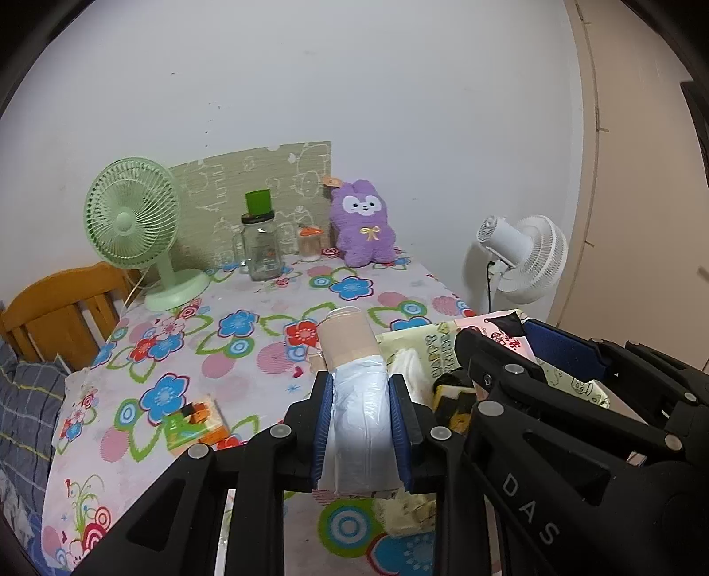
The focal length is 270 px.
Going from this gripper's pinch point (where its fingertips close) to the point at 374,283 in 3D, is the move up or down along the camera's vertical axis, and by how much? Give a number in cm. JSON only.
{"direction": "up", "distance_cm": 8.5}

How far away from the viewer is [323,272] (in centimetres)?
57.6

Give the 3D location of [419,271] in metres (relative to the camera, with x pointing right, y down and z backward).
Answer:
(0.133, -0.082, -0.570)

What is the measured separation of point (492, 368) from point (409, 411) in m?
0.037

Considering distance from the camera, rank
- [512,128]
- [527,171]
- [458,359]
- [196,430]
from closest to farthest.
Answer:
[458,359], [196,430], [512,128], [527,171]

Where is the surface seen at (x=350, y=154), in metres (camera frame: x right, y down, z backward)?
(-0.018, -0.383, -0.597)

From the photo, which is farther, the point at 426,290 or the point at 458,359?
the point at 426,290

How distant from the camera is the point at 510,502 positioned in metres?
0.038

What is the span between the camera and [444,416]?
0.184m

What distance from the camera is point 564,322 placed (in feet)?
3.339

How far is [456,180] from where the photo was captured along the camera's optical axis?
70.1cm

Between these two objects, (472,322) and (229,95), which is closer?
(472,322)

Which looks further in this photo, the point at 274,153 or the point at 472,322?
the point at 274,153

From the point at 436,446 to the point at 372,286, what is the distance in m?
0.454

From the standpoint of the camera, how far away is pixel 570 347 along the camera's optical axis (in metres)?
0.100

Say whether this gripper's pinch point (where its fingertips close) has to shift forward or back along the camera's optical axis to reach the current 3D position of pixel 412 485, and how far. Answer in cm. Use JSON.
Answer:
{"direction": "back", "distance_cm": 7.0}

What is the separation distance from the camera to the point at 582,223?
0.813 m

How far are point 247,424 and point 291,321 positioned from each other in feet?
0.638

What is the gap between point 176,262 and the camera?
1.953 feet

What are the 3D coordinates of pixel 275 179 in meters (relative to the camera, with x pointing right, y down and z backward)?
(-0.196, -0.311, -0.579)

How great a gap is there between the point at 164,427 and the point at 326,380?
24.8cm

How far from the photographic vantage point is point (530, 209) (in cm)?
81.5

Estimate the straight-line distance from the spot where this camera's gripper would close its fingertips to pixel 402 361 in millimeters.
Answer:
96

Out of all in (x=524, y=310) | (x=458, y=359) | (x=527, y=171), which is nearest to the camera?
(x=458, y=359)

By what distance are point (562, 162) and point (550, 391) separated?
1.174 m

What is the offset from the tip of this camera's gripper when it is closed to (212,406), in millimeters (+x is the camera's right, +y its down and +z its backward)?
(-156, 70, -122)

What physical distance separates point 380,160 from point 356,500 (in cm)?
69.7
